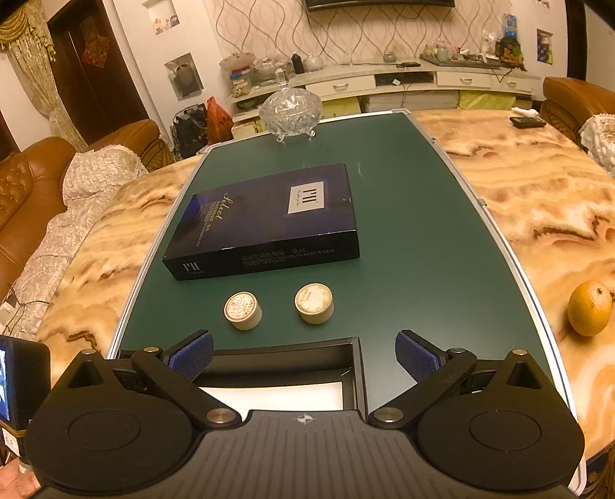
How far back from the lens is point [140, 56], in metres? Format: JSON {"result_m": 1.55}
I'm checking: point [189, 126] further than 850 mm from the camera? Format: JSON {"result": true}
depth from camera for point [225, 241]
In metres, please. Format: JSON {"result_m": 0.37}
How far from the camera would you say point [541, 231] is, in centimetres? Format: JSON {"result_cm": 34}
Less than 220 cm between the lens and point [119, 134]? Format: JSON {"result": true}
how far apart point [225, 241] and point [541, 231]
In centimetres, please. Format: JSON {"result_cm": 48}
